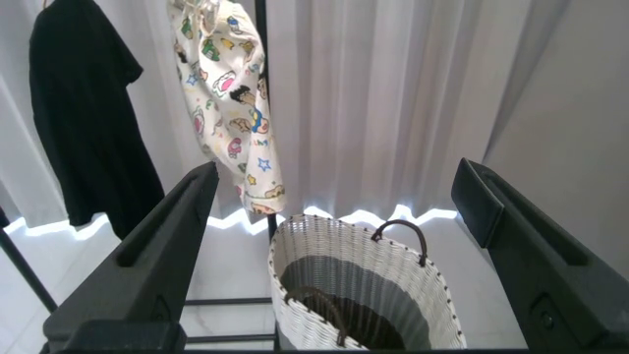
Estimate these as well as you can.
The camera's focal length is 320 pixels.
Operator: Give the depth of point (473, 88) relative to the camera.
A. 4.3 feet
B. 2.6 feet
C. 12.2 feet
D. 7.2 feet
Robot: A
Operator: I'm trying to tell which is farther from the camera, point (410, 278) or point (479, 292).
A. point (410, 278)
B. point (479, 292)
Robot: B
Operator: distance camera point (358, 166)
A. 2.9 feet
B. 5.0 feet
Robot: B
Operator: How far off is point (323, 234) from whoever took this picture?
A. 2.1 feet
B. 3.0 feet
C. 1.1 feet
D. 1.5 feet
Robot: B
